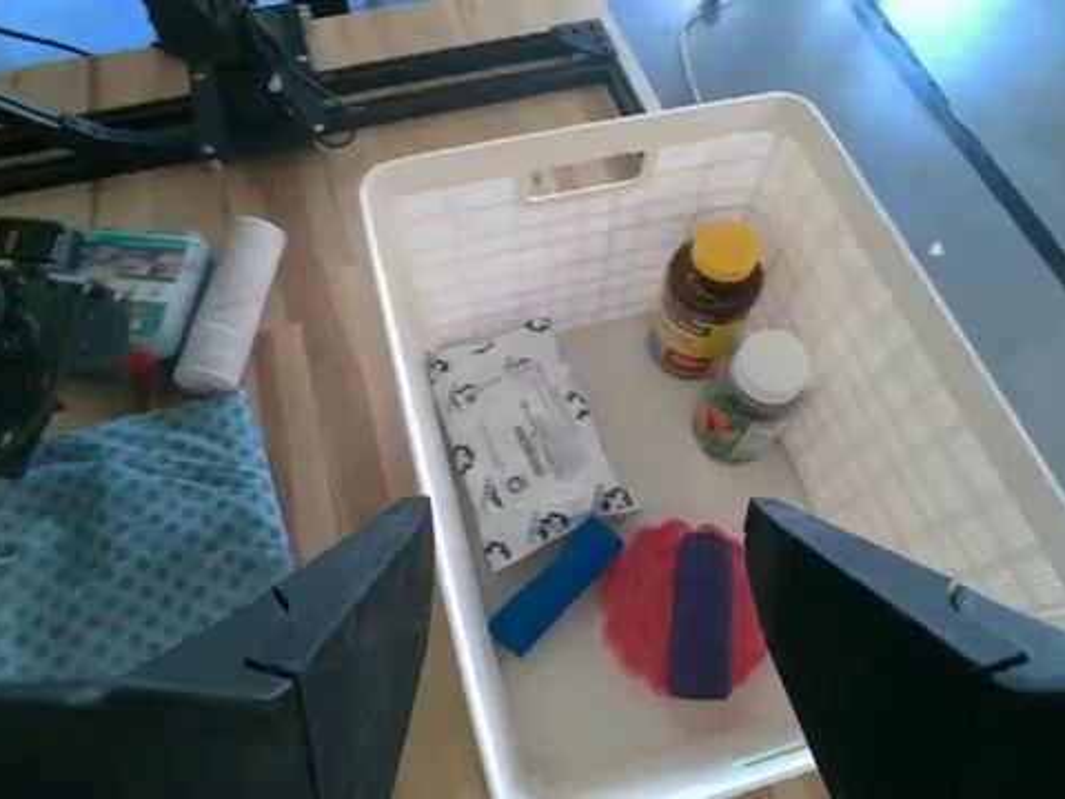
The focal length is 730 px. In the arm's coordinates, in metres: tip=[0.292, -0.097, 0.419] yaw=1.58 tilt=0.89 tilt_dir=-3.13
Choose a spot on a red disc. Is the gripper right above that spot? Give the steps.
Red disc: pixel (642, 602)
Going straight down, the gripper lands at: (551, 751)
Offset right in the image ≈ 0.065 m
Offset up in the image ≈ 0.093 m
Image right, in the arm's axes = (cos(yaw), sin(yaw)) = (cos(1.58), sin(1.58)) = (-0.009, 1.000)
Image up, in the arm's axes = (-sin(yaw), cos(yaw)) = (-1.000, -0.009)
Move = offset right * image right + offset up * image up = 0.065 * (-0.009, 1.000) + 0.093 * (-1.000, -0.009) = (-0.094, 0.064) m
New position = tip + move = (0.292, -0.097) + (-0.094, 0.064) = (0.198, -0.033) m
Length of the move = sqrt((-0.094)^2 + 0.064^2) = 0.114 m
Lined up (within 0.02 m)? 0.114 >= 0.02, so no
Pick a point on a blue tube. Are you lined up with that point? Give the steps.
Blue tube: pixel (553, 587)
Going straight down, the gripper lands at: (551, 751)
Offset right in the image ≈ 0.003 m
Offset up in the image ≈ 0.104 m
Image right, in the arm's axes = (cos(yaw), sin(yaw)) = (cos(1.58), sin(1.58)) = (-0.009, 1.000)
Image up, in the arm's axes = (-sin(yaw), cos(yaw)) = (-1.000, -0.009)
Move = offset right * image right + offset up * image up = 0.003 * (-0.009, 1.000) + 0.104 * (-1.000, -0.009) = (-0.104, 0.002) m
New position = tip + move = (0.292, -0.097) + (-0.104, 0.002) = (0.188, -0.095) m
Length of the move = sqrt((-0.104)^2 + 0.002^2) = 0.104 m
Lined up (within 0.02 m)? 0.104 >= 0.02, so no
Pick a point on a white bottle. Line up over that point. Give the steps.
White bottle: pixel (753, 387)
Going straight down, the gripper lands at: (551, 751)
Offset right in the image ≈ 0.140 m
Offset up in the image ≈ 0.220 m
Image right, in the arm's axes = (cos(yaw), sin(yaw)) = (cos(1.58), sin(1.58)) = (-0.009, 1.000)
Image up, in the arm's axes = (-sin(yaw), cos(yaw)) = (-1.000, -0.009)
Move = offset right * image right + offset up * image up = 0.140 * (-0.009, 1.000) + 0.220 * (-1.000, -0.009) = (-0.221, 0.138) m
New position = tip + move = (0.292, -0.097) + (-0.221, 0.138) = (0.071, 0.041) m
Length of the move = sqrt((-0.221)^2 + 0.138^2) = 0.261 m
Lined up before moving (within 0.02 m)? 0.261 >= 0.02, so no
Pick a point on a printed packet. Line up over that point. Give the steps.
Printed packet: pixel (520, 433)
Going straight down, the gripper lands at: (551, 751)
Offset right in the image ≈ -0.021 m
Offset up in the image ≈ 0.209 m
Image right, in the arm's axes = (cos(yaw), sin(yaw)) = (cos(1.58), sin(1.58)) = (-0.009, 1.000)
Image up, in the arm's axes = (-sin(yaw), cos(yaw)) = (-1.000, -0.009)
Move = offset right * image right + offset up * image up = -0.021 * (-0.009, 1.000) + 0.209 * (-1.000, -0.009) = (-0.209, -0.023) m
New position = tip + move = (0.292, -0.097) + (-0.209, -0.023) = (0.083, -0.120) m
Length of the move = sqrt((-0.209)^2 + (-0.023)^2) = 0.210 m
Lined up before moving (within 0.02 m)? 0.210 >= 0.02, so no
